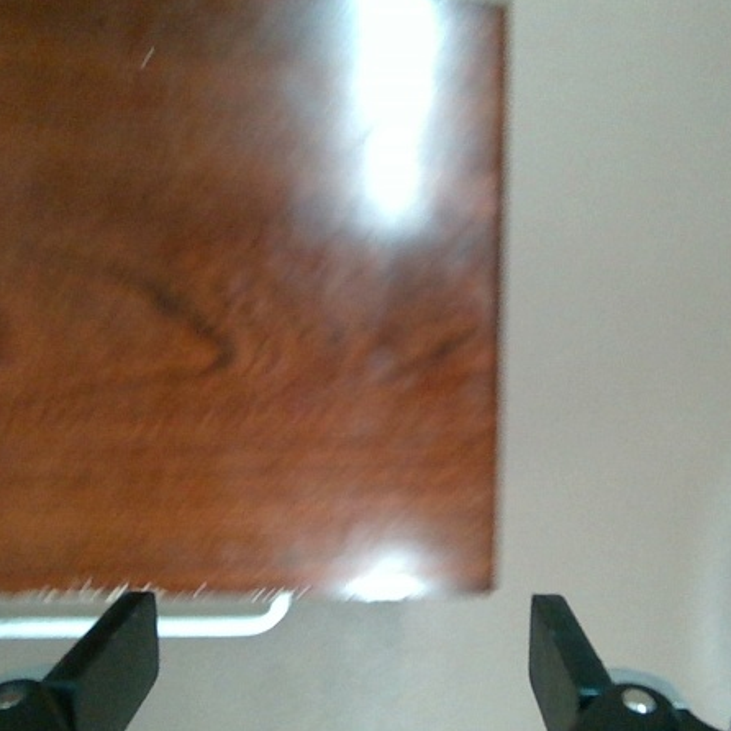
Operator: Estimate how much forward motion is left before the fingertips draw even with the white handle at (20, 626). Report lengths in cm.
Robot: 13.9 centimeters.
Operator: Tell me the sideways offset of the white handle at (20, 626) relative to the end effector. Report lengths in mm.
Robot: 168 millimeters to the left.
